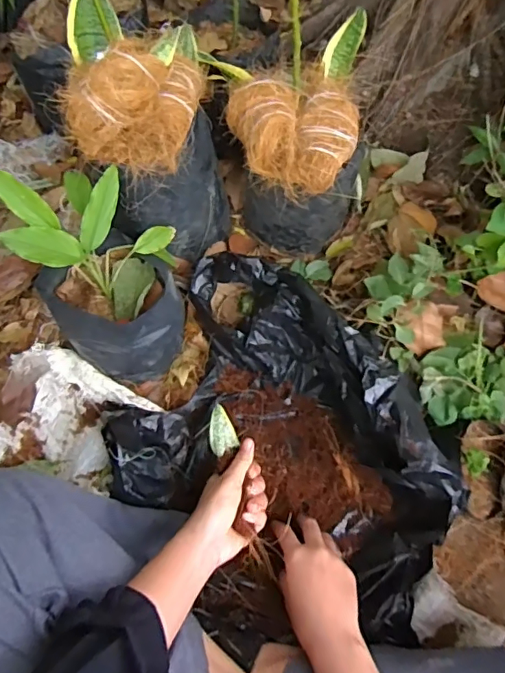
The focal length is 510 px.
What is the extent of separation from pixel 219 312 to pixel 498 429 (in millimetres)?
387

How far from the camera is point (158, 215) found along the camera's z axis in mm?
671

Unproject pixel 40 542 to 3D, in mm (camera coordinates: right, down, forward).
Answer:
(-193, 182, 488)

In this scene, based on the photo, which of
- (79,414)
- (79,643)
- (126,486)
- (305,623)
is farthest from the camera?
(79,414)

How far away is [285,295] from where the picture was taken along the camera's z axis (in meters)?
0.68

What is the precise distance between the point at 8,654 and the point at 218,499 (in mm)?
214

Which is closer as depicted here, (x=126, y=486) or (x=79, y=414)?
(x=126, y=486)

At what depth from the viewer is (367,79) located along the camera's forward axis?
0.79m

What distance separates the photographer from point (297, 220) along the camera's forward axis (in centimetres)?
71.6

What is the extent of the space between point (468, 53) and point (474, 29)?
1.30 inches

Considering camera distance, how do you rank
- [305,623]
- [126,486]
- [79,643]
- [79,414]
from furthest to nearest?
[79,414]
[126,486]
[305,623]
[79,643]

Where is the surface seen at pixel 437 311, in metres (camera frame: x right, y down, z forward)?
(0.223, -0.036, 0.627)

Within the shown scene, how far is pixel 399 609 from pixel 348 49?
0.69 m

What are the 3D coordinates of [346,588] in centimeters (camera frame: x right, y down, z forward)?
(8.9, 23.7, 53.9)

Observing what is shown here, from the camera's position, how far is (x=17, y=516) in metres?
0.49

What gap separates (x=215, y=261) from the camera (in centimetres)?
72.5

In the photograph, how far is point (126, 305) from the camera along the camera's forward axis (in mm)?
672

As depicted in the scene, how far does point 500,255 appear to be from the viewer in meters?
0.59

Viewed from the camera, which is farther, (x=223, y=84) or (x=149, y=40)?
(x=223, y=84)

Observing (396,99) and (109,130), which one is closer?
(109,130)

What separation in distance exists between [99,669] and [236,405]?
1.104ft

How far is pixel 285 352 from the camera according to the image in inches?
27.35

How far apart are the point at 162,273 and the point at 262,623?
1.350 feet
